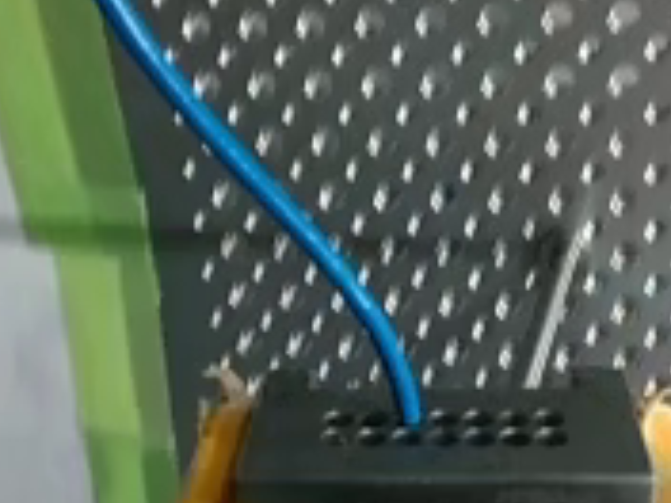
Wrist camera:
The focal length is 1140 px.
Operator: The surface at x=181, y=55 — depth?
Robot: ~39.2 centimeters.
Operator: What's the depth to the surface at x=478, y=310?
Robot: ~39.8 centimeters.
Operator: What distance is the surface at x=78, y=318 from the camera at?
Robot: ~45.4 centimeters.
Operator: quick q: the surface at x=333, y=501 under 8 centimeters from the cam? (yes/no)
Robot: No.
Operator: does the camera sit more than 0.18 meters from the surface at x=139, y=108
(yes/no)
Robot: Yes.
